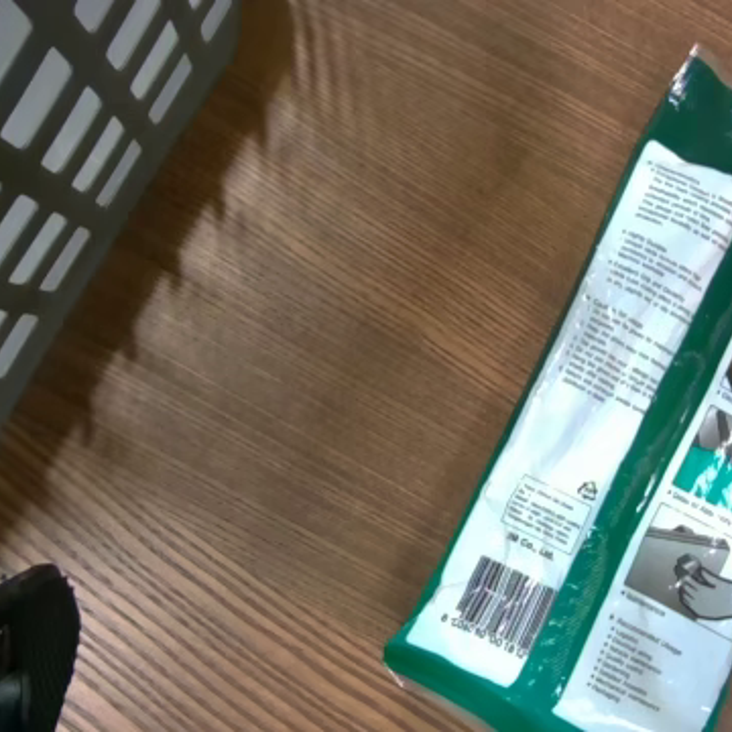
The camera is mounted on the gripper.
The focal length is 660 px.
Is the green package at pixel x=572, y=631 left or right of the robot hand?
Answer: right
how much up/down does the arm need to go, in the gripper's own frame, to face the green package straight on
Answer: down 14.4 cm
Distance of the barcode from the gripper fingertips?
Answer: 18.7 cm
